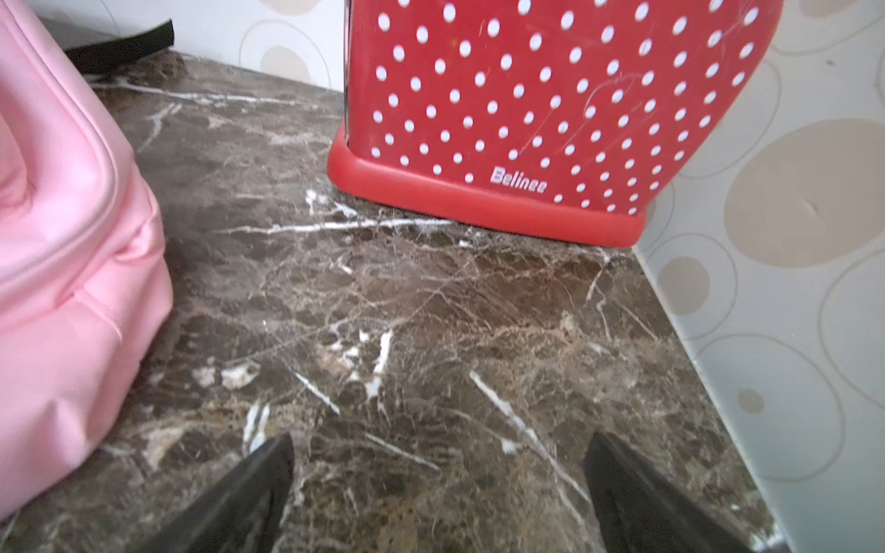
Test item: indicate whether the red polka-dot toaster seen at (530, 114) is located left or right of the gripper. Right
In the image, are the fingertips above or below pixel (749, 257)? Below
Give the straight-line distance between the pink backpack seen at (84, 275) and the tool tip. 16.4 centimetres
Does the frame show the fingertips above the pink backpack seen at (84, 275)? No
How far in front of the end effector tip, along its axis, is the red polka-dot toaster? 16.2 centimetres
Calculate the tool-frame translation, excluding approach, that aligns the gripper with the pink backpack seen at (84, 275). Left: 15.3 centimetres / up: 2.9 centimetres
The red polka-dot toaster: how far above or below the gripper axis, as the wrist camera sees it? Up: 8.5 centimetres
